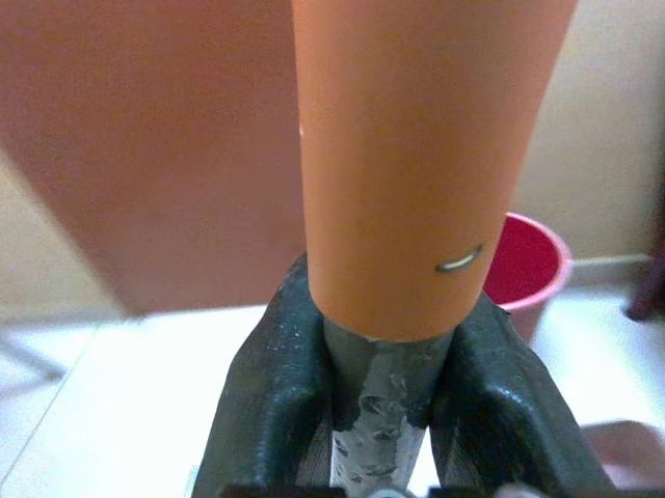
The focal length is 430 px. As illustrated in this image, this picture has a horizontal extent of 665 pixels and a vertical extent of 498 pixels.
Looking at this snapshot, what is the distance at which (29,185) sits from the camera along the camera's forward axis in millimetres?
842

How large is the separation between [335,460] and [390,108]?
0.230 ft

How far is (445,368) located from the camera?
6.8 centimetres

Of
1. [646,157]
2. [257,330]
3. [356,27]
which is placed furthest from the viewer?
[646,157]

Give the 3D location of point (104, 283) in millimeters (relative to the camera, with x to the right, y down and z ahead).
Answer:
(-552, 79, 991)

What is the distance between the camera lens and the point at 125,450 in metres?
0.879

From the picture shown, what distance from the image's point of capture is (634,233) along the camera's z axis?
902 mm

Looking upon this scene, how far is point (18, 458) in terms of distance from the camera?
0.923 m

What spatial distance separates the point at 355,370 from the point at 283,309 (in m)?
0.015

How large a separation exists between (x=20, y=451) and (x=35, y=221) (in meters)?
0.516

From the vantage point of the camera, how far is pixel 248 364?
6.1 centimetres

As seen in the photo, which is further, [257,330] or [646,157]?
[646,157]

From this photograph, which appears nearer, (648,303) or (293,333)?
(293,333)

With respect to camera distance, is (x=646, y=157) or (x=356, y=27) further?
(x=646, y=157)

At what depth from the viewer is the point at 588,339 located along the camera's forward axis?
0.855 m

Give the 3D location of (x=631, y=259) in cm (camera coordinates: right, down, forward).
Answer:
(65.0, 2.1, 92.7)

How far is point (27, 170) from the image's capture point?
825 mm

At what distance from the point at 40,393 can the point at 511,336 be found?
4.208ft

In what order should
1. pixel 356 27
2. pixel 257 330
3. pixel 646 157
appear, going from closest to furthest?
pixel 356 27, pixel 257 330, pixel 646 157

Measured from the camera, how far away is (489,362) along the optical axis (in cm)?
6.1

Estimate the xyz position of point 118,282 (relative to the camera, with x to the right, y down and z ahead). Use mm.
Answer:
(-515, 76, 987)

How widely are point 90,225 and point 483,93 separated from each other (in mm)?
1004
